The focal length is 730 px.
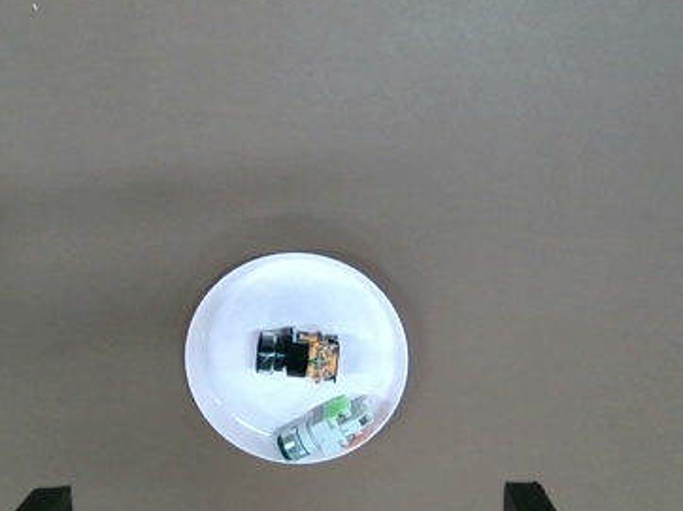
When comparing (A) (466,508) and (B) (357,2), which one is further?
(A) (466,508)

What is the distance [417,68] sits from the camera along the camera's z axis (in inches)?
22.48

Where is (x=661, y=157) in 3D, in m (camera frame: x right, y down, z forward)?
(0.258, -0.079, 0.587)

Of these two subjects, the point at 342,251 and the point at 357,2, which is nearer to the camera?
the point at 357,2

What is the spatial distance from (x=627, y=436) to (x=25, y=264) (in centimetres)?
53.5

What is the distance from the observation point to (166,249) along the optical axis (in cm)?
60.3

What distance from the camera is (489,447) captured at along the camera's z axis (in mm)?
644

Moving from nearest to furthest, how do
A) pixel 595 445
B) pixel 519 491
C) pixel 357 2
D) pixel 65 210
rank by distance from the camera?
pixel 519 491
pixel 357 2
pixel 65 210
pixel 595 445

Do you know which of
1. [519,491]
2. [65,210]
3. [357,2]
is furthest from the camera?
[65,210]

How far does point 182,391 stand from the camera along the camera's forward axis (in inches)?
24.85

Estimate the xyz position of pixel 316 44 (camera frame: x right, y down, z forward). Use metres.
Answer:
(-0.020, -0.166, 0.567)

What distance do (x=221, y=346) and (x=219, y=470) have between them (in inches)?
4.68

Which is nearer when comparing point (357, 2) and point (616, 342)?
point (357, 2)

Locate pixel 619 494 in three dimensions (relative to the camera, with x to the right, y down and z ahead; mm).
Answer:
(247, 213, 653)

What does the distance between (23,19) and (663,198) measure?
1.742 ft

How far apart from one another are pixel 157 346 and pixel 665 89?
46.5cm

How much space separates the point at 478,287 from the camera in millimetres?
611

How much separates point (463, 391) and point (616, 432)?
0.140 metres

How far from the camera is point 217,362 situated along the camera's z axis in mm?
618

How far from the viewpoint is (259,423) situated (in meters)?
0.631

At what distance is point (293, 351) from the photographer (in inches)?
23.68

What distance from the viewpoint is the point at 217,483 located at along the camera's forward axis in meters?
0.650

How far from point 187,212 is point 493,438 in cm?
32.6
